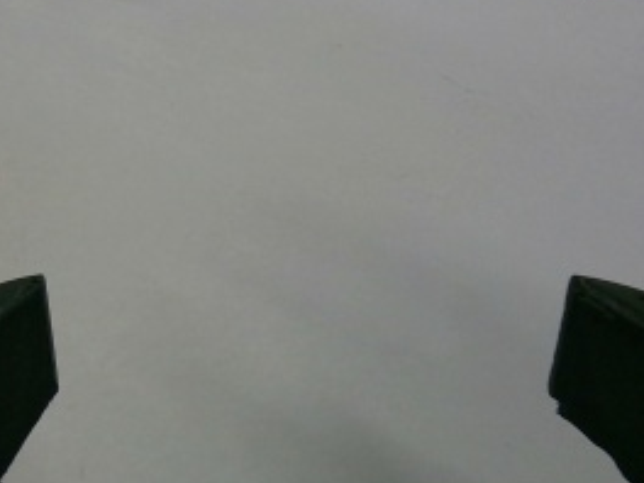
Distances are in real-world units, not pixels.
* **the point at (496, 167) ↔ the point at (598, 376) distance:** 144 millimetres
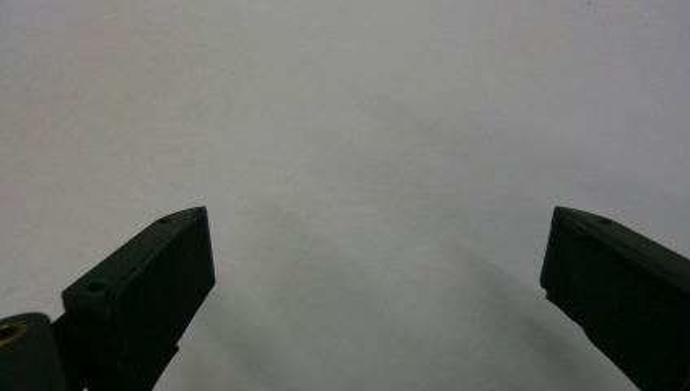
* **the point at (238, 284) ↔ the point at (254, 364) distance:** 26 millimetres
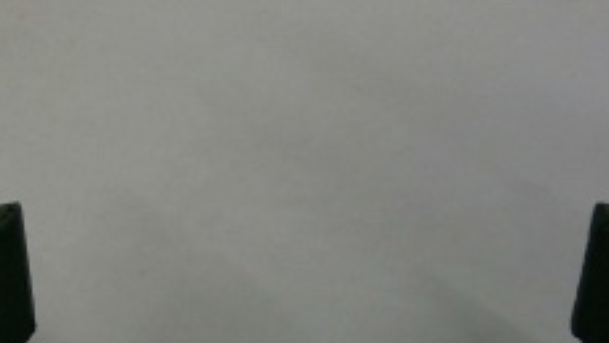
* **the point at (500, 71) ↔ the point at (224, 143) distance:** 76 millimetres
